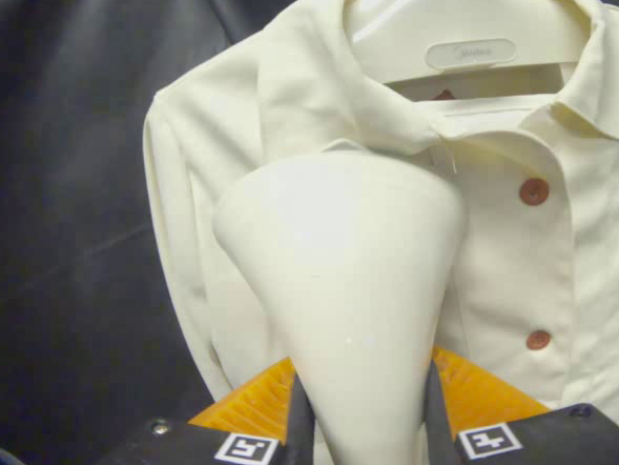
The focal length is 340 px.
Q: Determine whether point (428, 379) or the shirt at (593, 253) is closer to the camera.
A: point (428, 379)
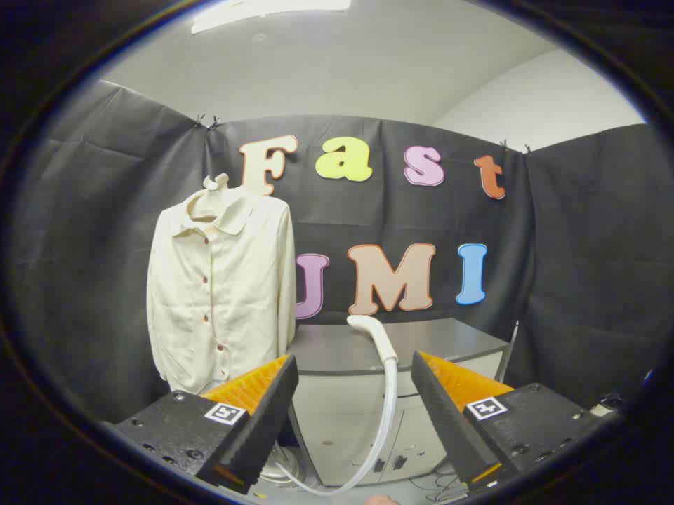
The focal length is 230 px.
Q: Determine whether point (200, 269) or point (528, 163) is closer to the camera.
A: point (200, 269)
